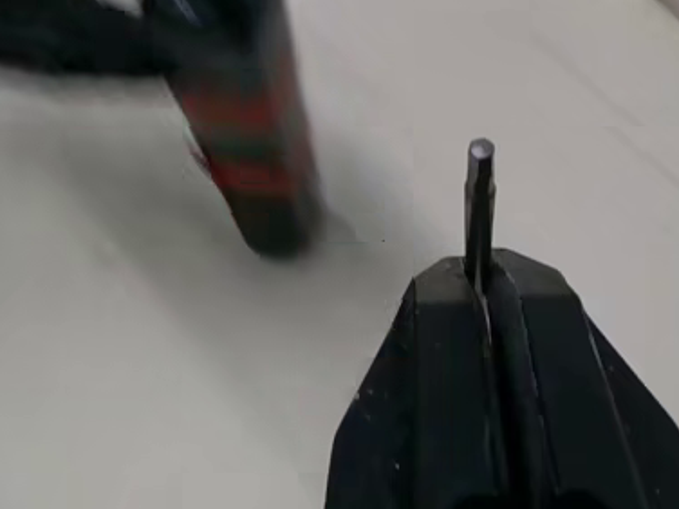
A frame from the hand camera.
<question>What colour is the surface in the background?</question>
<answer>White or pale grey</answer>
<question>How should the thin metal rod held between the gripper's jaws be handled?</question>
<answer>Keep a firm, steady grip on it so that it doesn't slip or tilt.</answer>
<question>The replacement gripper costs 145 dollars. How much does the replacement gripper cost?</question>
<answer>The replacement gripper costs 145 dollars.</answer>
<question>Work out whether point (569,327) or point (284,275) is the more distant one.</question>
<answer>Point (284,275) lies farther out.</answer>
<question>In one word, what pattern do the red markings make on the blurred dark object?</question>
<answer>Stripes</answer>
<question>Do you think point (446,296) or point (96,230) is closer to the camera?</question>
<answer>That would be point (446,296).</answer>
<question>I want to know how far the spot seen at (242,132) is from the camera. I need it in millimetres.</question>
<answer>It's roughly 202 mm from the lens.</answer>
<question>is point (555,426) nearer to camera compared to point (372,230)
Return a boolean.</question>
<answer>True</answer>
